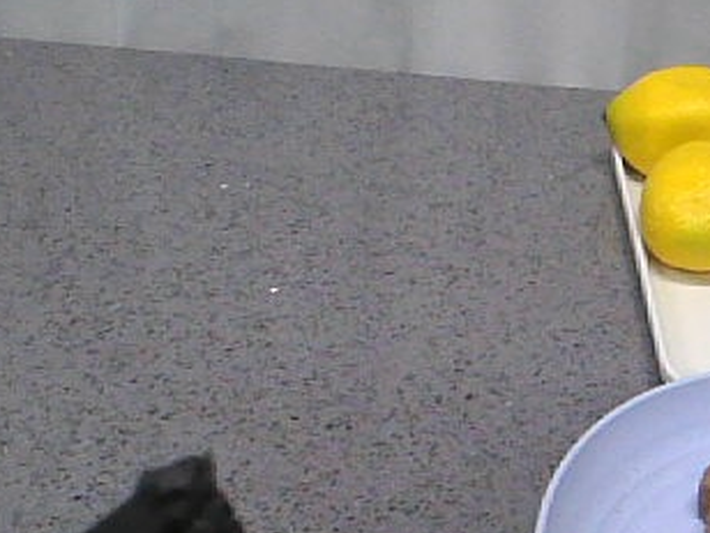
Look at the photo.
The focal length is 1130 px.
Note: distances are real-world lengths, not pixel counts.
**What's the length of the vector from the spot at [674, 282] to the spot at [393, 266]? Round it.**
about 13 cm

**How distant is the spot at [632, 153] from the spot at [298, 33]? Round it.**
about 25 cm

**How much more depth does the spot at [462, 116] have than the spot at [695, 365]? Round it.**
about 22 cm

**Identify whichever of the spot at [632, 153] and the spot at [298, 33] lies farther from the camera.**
the spot at [298, 33]

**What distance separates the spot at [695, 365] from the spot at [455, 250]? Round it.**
about 13 cm

